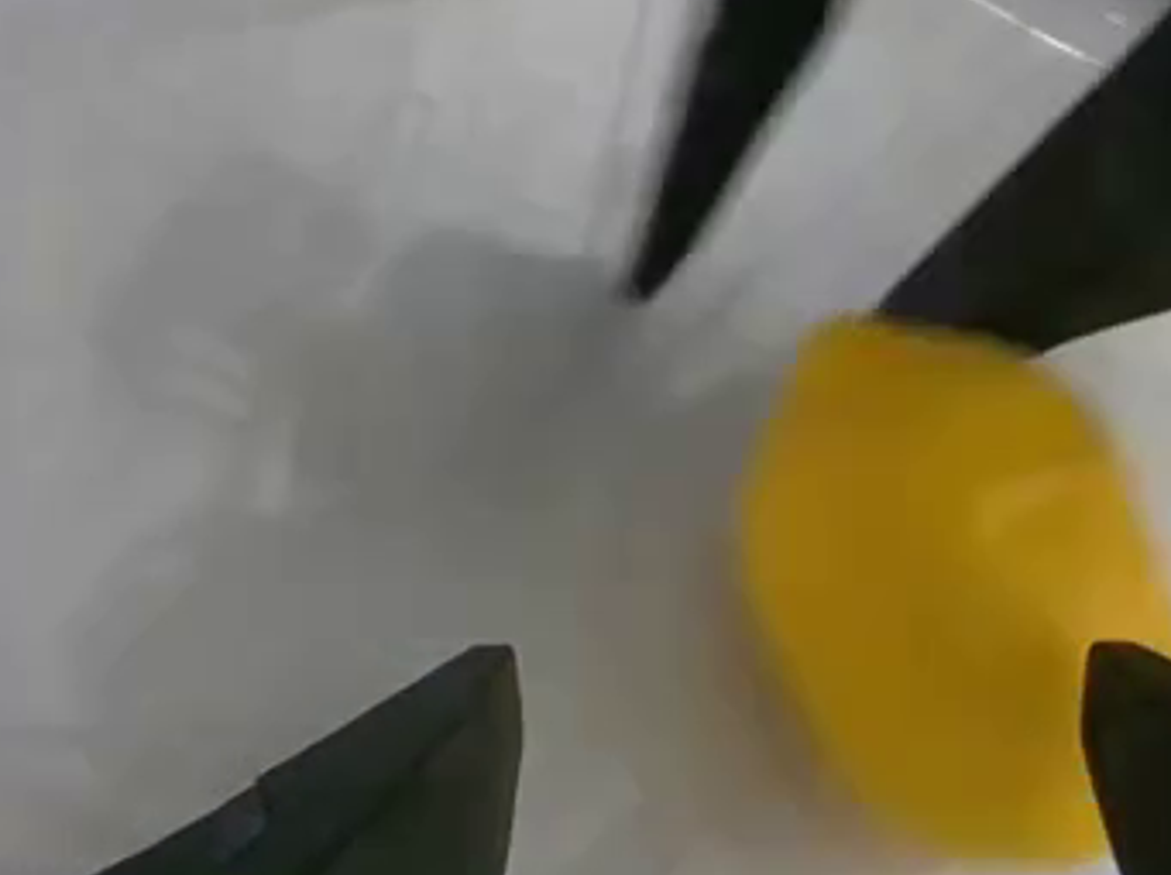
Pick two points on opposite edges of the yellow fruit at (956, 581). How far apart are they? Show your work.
True size ~ 5.2 cm
Edges: (869, 803), (1039, 372)
Size in pixels = sqrt((1039 - 869)**2 + (803 - 372)**2) = 463 px
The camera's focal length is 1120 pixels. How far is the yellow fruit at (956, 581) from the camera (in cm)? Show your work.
Distance from the camera = focal length * true size / size in pixels = 1120 * 5.2 / 463 = 12.6 cm
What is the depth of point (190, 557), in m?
0.113
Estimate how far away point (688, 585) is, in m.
0.142
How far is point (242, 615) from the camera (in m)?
0.113
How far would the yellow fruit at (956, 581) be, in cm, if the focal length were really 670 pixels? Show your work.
Distance from the camera = focal length * true size / size in pixels = 670 * 5.2 / 463 = 7.5 cm
